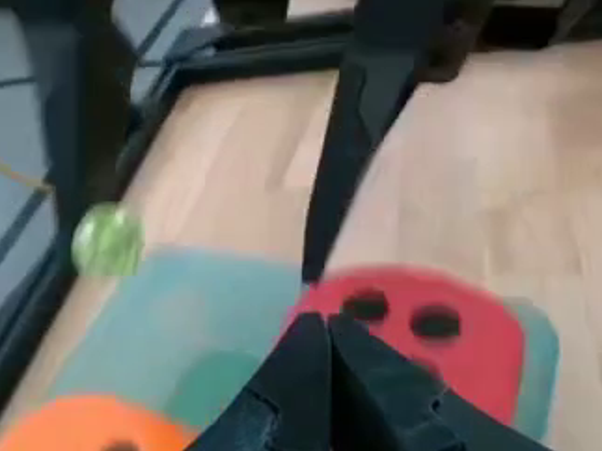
[INFO] farther from camera (pixel <567, 68> vs the flat translucent green tray at <166, 332>): pixel <567, 68>
[INFO] pixel <556, 88> range from camera (centimetres): 42.4
[INFO] viewer distance to pixel <196, 157> (centimetres): 45.6
[INFO] pixel <360, 120> camera distance (centimetres): 14.2
[INFO] pixel <502, 157> observed depth (centimetres): 38.4
[INFO] estimated depth of pixel <21, 263> (centimetres): 173.4
